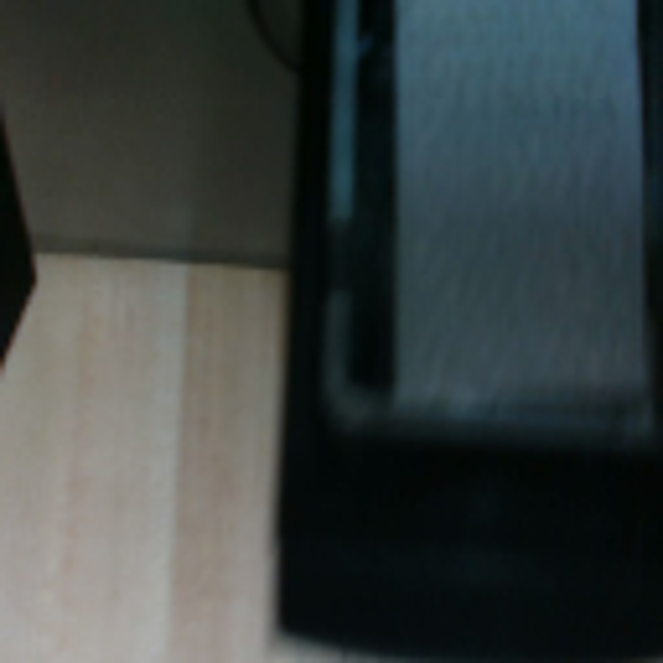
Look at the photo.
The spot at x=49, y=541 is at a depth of 8.1 in.
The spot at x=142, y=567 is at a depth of 8.1 in.
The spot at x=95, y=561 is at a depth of 8.1 in.
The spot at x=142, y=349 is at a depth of 8.2 in.
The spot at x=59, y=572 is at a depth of 8.1 in.
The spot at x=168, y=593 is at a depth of 8.1 in.
